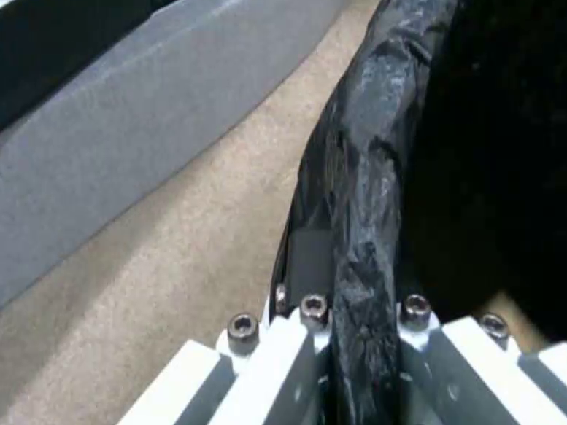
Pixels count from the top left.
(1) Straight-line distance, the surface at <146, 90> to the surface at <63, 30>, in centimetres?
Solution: Roughly 11.2 cm in a straight line.
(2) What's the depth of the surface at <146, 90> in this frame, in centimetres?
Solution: 47.7 cm from the camera.
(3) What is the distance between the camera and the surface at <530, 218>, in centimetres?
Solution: About 21.5 cm from the camera.
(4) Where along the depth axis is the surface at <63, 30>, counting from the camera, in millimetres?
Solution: It's about 375 mm away.
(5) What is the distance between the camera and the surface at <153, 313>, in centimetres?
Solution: Its depth is about 47.8 cm.
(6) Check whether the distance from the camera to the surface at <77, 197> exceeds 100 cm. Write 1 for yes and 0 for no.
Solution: 0
